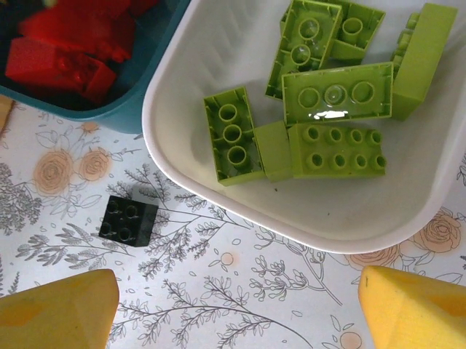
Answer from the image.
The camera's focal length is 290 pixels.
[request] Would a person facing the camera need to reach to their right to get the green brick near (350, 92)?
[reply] no
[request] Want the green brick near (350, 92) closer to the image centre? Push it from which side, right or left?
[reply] right
